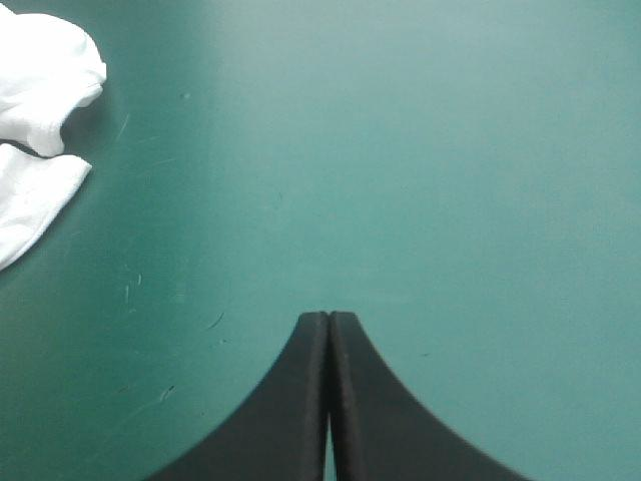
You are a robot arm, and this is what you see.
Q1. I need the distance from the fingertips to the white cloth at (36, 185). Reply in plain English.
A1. Distance from the fingertips to the white cloth at (36, 185): 203 millimeters.

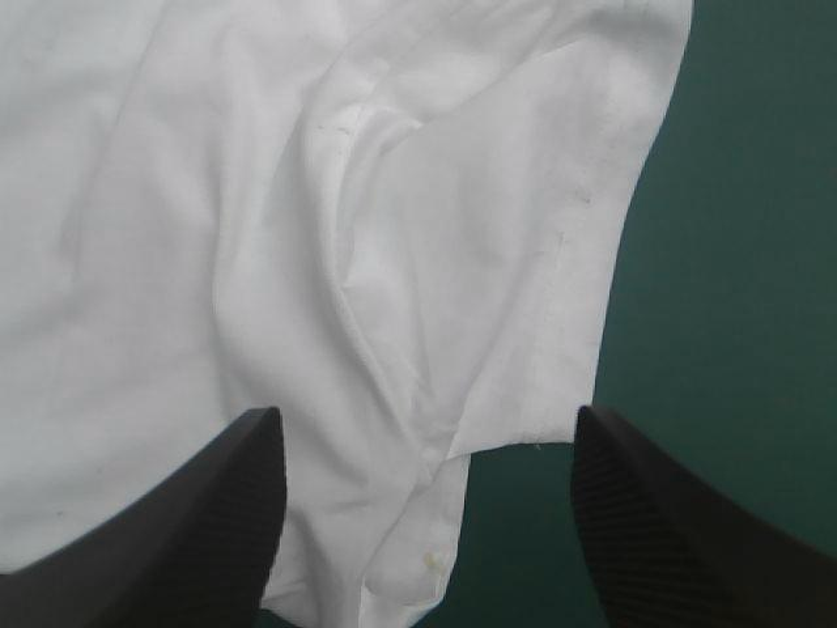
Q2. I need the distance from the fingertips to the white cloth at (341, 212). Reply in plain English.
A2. Distance from the fingertips to the white cloth at (341, 212): 111 millimeters.

